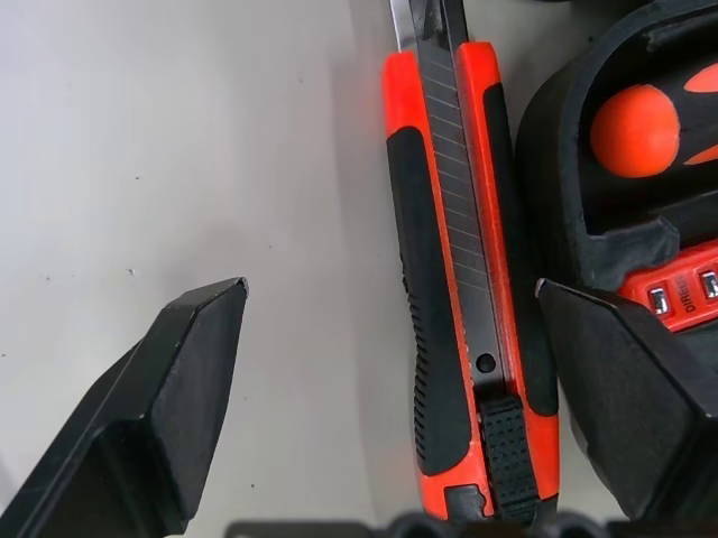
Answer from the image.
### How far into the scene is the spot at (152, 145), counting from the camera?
Around 11.0 centimeters

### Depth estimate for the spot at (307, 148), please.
Around 11.3 centimeters

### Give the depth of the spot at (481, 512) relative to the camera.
Around 11.4 centimeters

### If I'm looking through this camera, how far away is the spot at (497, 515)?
Around 11.4 centimeters

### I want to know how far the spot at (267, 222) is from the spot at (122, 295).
Around 4.1 centimeters

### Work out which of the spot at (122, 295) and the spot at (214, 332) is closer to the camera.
The spot at (214, 332)

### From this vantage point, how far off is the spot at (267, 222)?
Around 11.3 centimeters

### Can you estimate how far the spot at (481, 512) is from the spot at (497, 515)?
Around 0.4 centimeters

